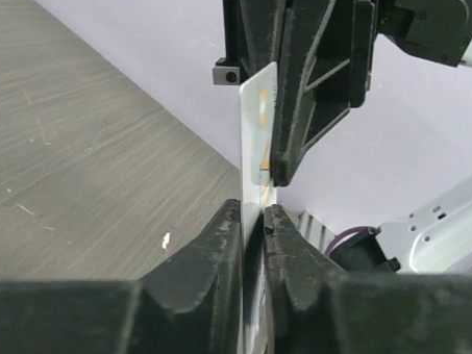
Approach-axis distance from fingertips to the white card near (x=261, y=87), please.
approx. 2.0 centimetres

